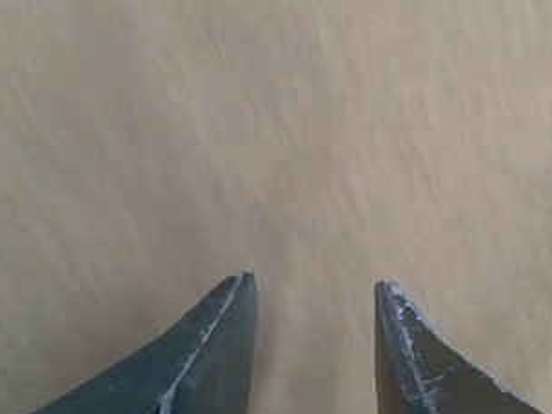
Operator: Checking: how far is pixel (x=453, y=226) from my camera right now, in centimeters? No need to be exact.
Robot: 22
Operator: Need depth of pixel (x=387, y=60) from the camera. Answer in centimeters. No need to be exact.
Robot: 21
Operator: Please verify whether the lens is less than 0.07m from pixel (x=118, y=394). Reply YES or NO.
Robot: NO.
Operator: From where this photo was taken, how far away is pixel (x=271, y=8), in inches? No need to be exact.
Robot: 8
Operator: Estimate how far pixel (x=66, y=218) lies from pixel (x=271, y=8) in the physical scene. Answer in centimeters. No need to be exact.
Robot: 8
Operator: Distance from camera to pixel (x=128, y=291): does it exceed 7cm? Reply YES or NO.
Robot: YES.
